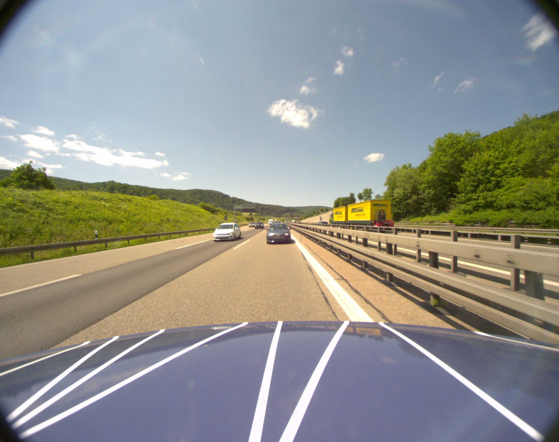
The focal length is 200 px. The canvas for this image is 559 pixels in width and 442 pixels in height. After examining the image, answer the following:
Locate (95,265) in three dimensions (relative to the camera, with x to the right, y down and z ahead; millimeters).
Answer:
(-8200, 1870, 8716)

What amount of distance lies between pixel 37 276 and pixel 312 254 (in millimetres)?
10450

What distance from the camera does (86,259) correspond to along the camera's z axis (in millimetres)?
10355

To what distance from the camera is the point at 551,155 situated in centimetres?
1897

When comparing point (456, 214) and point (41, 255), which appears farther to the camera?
point (456, 214)

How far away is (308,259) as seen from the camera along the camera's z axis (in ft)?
27.5

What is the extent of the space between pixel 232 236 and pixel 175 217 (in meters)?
20.7

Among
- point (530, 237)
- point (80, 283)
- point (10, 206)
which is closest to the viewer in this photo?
point (80, 283)

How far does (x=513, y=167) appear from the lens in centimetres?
2130

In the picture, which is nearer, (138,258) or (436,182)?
(138,258)

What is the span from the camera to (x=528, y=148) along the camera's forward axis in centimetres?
1991

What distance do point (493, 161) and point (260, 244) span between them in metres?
27.9

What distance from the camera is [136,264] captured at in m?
8.41

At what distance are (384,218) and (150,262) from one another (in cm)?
2196

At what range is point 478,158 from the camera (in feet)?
77.0

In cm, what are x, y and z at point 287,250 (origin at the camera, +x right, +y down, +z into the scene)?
(39, 153, 1092)

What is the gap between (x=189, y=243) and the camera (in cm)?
1683

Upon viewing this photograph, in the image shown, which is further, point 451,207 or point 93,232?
point 451,207

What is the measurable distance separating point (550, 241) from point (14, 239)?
114 ft

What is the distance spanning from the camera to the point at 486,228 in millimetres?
21613

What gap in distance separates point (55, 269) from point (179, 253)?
15.4 ft

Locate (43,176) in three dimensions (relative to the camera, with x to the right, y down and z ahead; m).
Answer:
(-32.56, -6.45, 27.00)

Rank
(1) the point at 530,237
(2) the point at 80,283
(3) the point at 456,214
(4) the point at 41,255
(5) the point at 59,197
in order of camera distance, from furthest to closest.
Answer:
(3) the point at 456,214 > (5) the point at 59,197 > (1) the point at 530,237 > (4) the point at 41,255 > (2) the point at 80,283
